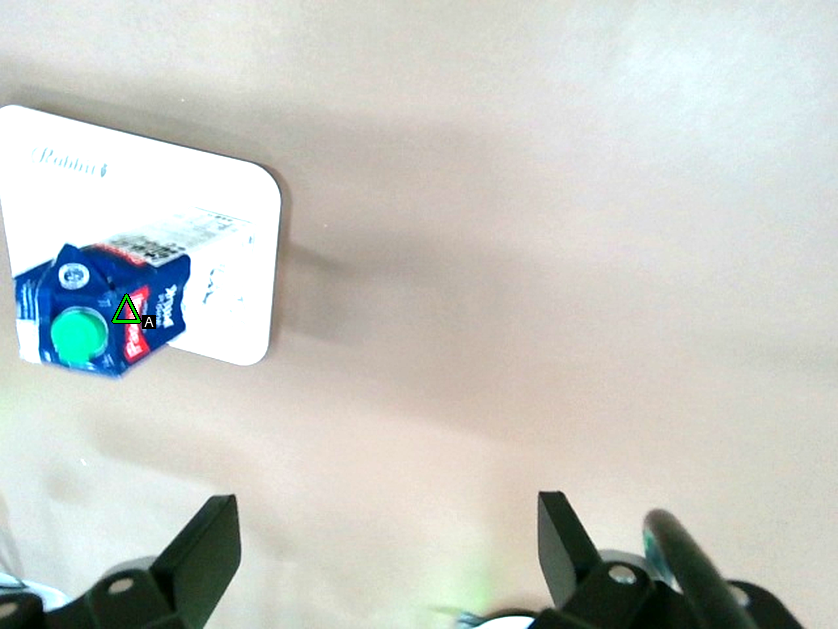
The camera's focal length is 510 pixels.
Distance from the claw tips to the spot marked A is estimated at 27.7 cm.
